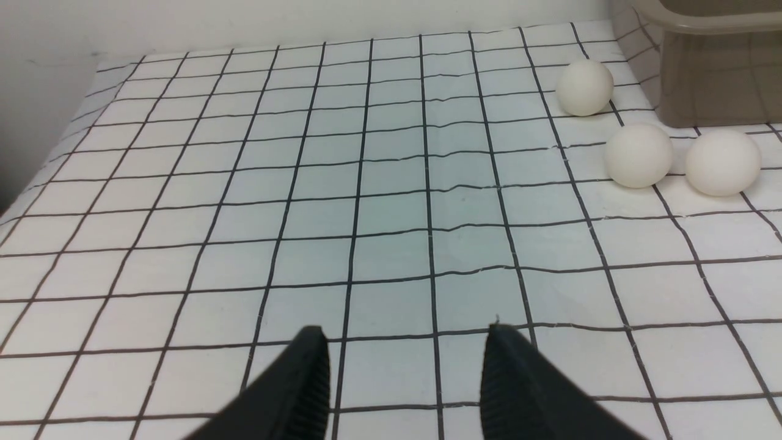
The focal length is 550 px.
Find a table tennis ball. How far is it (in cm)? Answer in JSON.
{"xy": [584, 86], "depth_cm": 39.1}
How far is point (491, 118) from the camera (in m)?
0.416
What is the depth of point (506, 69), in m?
0.467
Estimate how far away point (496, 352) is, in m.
0.103
